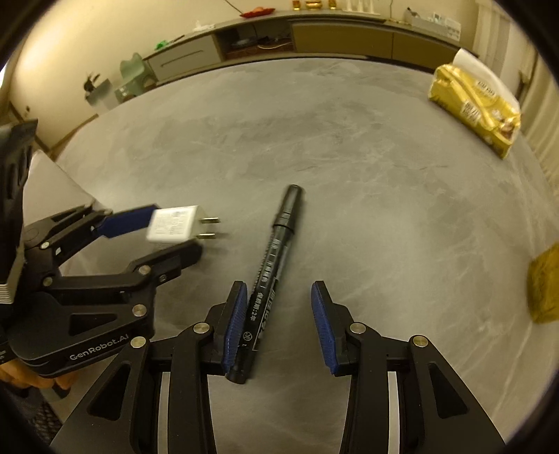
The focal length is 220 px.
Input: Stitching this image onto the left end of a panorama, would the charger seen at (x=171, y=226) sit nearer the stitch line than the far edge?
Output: no
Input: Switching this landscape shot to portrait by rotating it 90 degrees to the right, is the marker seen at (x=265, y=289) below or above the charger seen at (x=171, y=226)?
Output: below
